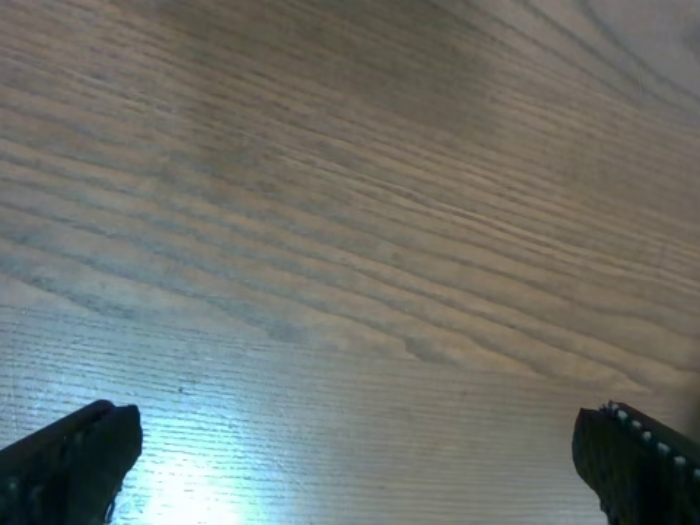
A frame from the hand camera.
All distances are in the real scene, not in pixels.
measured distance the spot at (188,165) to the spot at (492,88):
6.9 in
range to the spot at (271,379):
10.2 in
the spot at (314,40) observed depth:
9.5 in
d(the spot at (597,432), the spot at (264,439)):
8.0 in
